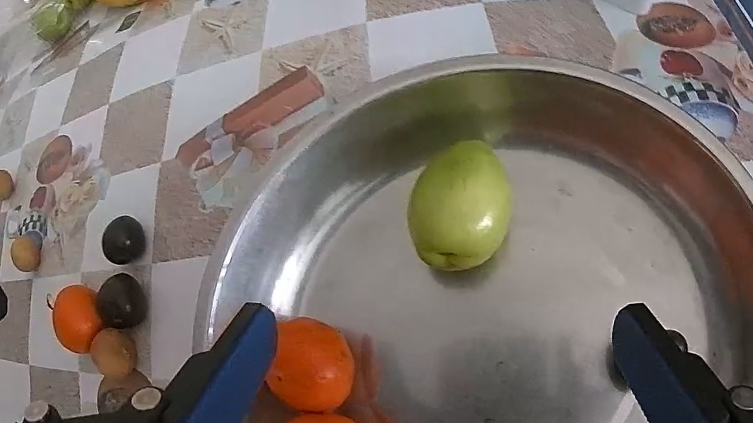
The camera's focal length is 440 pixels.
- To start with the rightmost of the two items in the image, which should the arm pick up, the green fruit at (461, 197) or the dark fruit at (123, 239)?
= the green fruit
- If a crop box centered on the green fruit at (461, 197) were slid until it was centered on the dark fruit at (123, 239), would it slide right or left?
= left
